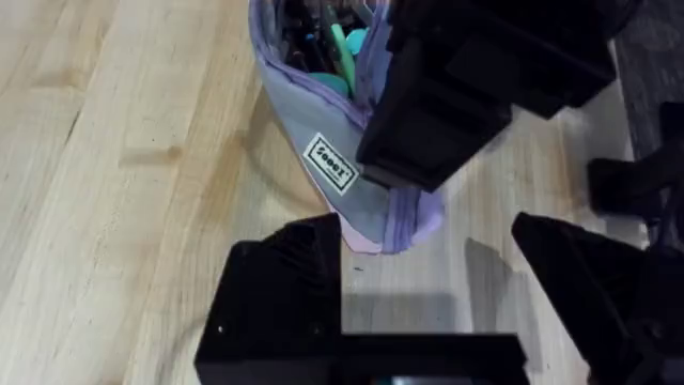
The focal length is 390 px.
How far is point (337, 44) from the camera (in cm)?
29.0
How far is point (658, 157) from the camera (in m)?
0.257
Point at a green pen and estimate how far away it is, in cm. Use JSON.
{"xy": [336, 35], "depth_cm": 29.2}
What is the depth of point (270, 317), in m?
0.128
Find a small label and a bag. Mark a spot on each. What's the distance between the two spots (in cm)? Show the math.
Small label: at (336, 169), depth: about 24.3 cm
Bag: at (390, 217), depth: about 23.8 cm
Gap in the image plane: about 4.5 cm
Depth gap = 24.3 - 23.8 = 0.5 cm
Straight-line distance = sqrt(gap in the image plane^2 + depth gap^2) = sqrt(4.5^2 + 0.5^2) = 4.5 cm
